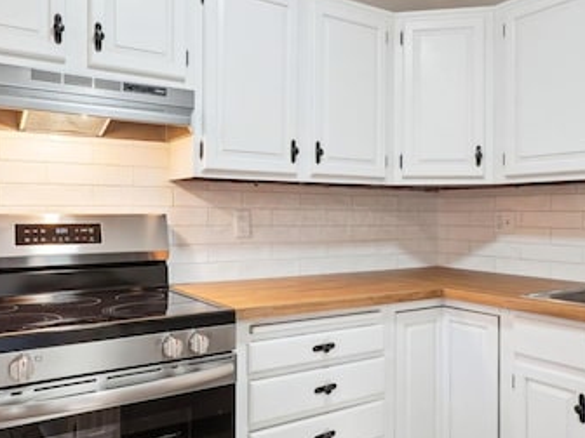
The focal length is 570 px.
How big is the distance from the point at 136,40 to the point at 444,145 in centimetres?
135

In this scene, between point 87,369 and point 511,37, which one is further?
point 511,37

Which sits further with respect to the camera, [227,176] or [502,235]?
[502,235]

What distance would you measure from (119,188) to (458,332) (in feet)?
4.76

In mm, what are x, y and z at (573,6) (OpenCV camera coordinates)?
(1076, -815, 2148)

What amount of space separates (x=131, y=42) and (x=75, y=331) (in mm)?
997

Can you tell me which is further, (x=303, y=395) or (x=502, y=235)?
(x=502, y=235)

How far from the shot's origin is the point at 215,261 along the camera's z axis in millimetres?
2491

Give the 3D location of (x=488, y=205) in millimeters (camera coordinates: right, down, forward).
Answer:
(999, -66, 2882)

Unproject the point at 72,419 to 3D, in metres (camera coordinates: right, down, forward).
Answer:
(-0.57, 0.52, 1.51)

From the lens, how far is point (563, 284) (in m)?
2.43

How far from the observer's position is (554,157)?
2222mm

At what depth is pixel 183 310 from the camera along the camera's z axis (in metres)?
1.78

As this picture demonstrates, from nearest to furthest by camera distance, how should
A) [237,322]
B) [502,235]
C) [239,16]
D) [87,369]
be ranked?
[87,369]
[237,322]
[239,16]
[502,235]

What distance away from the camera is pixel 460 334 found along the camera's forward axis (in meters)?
2.24

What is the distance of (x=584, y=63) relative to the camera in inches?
83.4

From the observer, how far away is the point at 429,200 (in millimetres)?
3155

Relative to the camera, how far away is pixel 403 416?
2210 mm

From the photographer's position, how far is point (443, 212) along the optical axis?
10.3ft

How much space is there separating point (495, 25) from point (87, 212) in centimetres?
185

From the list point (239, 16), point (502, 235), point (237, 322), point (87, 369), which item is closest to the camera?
point (87, 369)

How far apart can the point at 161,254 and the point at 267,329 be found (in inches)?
23.9

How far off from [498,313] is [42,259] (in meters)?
1.65
